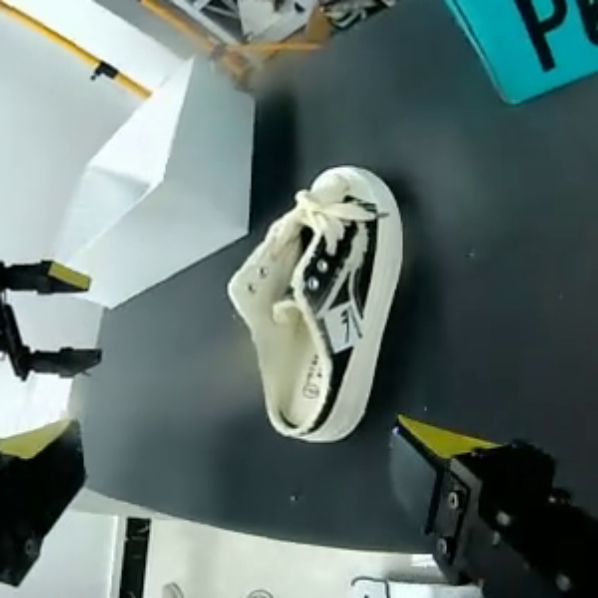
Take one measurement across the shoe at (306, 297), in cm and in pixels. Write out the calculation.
Physical span ≈ 13.7 cm
Opposite edges: (231, 279), (386, 317)
Span in pixels = √((386 − 231)² + (317 − 279)²) = 160 px
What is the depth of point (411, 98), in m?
0.424
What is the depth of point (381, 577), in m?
0.827
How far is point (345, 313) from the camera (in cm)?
32.5
